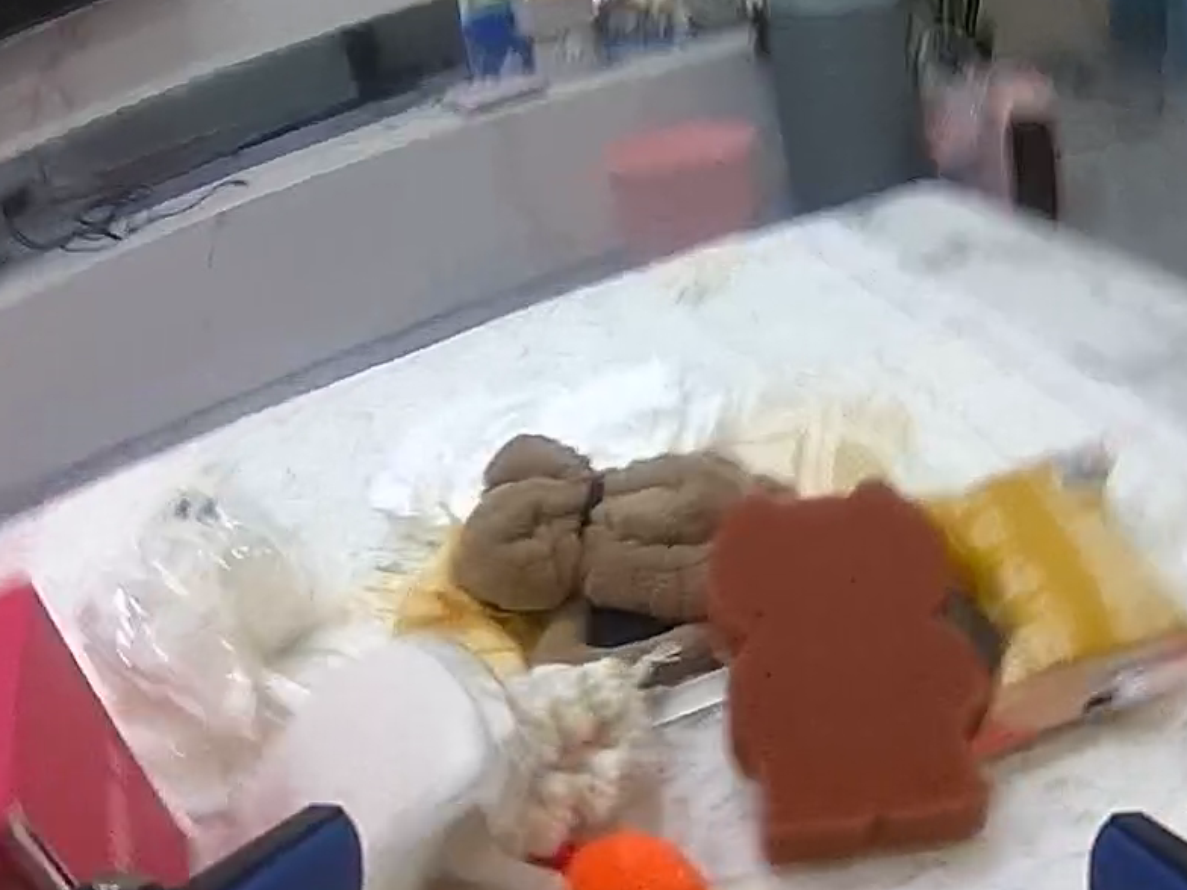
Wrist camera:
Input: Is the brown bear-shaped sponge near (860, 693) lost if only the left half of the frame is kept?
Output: yes
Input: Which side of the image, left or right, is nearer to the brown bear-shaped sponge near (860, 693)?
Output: right
